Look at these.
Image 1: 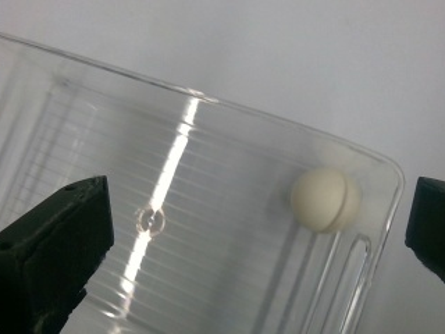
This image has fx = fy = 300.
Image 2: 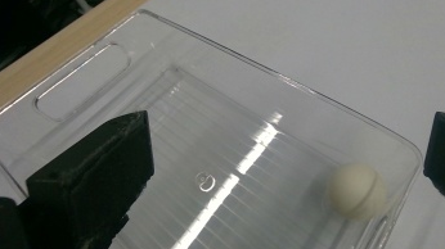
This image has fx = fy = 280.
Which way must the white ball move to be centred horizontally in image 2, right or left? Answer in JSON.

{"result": "left"}

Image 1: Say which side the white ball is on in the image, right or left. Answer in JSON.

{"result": "right"}

